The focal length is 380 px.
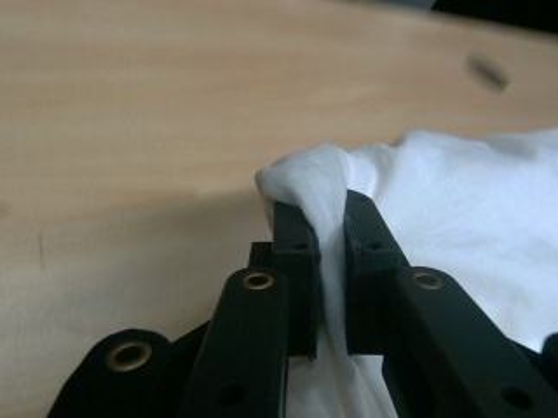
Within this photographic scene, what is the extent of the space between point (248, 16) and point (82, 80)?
13.5cm

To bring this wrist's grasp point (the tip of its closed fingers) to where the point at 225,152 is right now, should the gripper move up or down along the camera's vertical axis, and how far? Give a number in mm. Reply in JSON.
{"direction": "up", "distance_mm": 35}

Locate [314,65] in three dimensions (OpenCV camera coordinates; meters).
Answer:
(0.025, -0.101, 0.265)

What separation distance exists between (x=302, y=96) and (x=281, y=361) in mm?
208

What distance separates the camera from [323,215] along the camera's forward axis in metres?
0.092

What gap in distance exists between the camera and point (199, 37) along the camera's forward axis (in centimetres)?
24.0

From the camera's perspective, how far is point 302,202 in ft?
0.308

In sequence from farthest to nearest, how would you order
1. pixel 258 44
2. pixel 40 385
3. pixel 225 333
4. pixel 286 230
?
pixel 258 44 → pixel 40 385 → pixel 286 230 → pixel 225 333

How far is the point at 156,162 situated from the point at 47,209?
0.049 m

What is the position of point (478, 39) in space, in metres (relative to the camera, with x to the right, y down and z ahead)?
(0.216, -0.184, 0.404)

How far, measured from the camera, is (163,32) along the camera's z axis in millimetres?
231

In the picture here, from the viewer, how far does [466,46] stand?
0.380m

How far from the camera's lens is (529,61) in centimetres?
41.7

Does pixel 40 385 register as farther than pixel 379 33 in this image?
No

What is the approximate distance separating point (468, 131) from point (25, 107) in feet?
0.936

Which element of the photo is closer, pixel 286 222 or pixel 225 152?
pixel 286 222

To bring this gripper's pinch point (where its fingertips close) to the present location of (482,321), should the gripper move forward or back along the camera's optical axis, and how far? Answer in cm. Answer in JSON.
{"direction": "back", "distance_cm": 5.3}

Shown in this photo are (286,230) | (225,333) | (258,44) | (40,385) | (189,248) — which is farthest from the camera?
(258,44)

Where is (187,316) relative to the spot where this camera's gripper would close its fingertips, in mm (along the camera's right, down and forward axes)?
(-46, 34, 30)

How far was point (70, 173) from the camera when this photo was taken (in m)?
0.159

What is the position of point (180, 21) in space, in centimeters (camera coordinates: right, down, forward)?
(-6.4, -12.1, 24.3)

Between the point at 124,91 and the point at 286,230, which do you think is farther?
the point at 124,91

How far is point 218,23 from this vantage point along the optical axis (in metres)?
0.255

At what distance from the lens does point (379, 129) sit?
9.77 inches

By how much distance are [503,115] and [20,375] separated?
1.203ft

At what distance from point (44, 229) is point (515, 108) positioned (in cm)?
37.4

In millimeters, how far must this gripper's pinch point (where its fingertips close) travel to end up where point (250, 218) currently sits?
68
